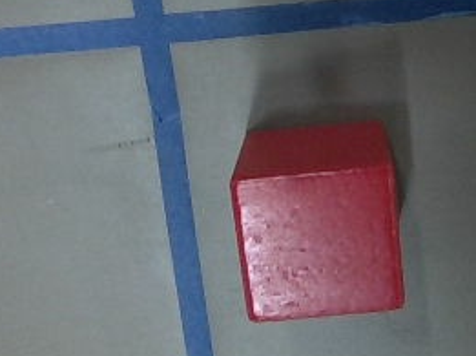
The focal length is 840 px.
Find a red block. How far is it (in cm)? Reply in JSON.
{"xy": [314, 188], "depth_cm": 22.0}
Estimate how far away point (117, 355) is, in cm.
28.9
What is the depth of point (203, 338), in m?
0.288
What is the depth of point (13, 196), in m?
0.268
